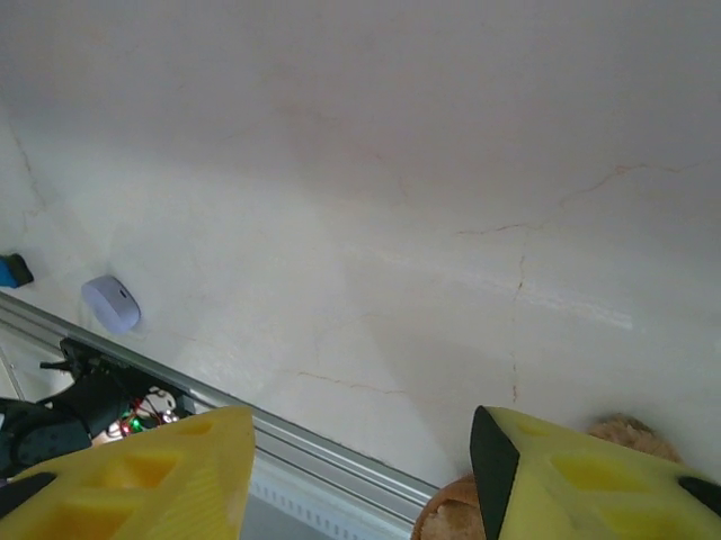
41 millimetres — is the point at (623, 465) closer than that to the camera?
no
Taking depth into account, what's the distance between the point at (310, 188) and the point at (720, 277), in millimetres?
around 218 millimetres
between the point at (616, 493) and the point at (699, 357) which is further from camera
the point at (699, 357)
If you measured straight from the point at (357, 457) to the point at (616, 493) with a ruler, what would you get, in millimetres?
around 348 millimetres
